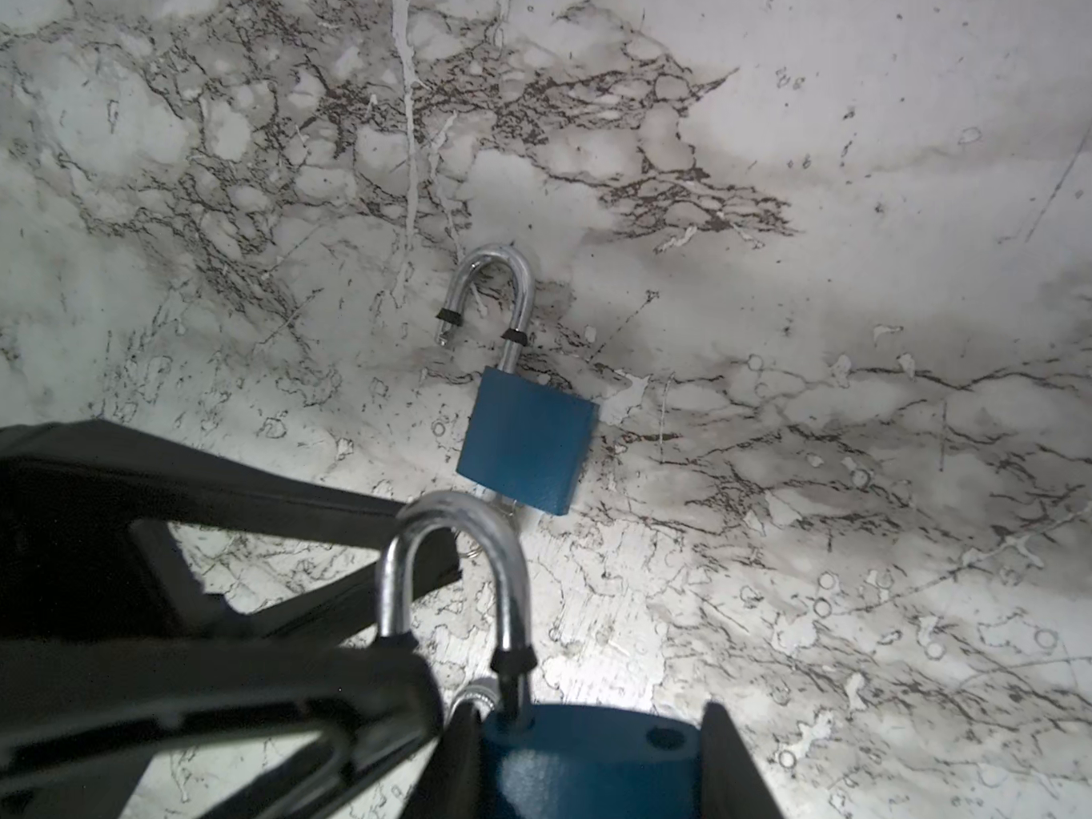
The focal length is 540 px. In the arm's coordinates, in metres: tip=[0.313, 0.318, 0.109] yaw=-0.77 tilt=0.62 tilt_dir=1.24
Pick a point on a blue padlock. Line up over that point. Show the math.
Blue padlock: at (586, 808)
Where the gripper would land: (595, 736)
Error right in the image ≈ 0.003 m
Error up in the image ≈ -0.004 m
Image right, in the arm's axes = (cos(yaw), sin(yaw)) = (cos(-0.77), sin(-0.77)) = (0.718, -0.696)
Image up, in the arm's axes = (-sin(yaw), cos(yaw)) = (0.696, 0.718)
Move = error right * image right + error up * image up = 0.003 * (0.718, -0.696) + (-0.004) * (0.696, 0.718) = (-0.001, -0.005) m
Goal = tip + move = (0.313, 0.318) + (-0.001, -0.005) = (0.312, 0.313) m
Distance to move = sqrt((-0.001)^2 + (-0.005)^2) = 0.005 m
Lined up before the move (within 0.02 m)? 0.005 < 0.02, so yes
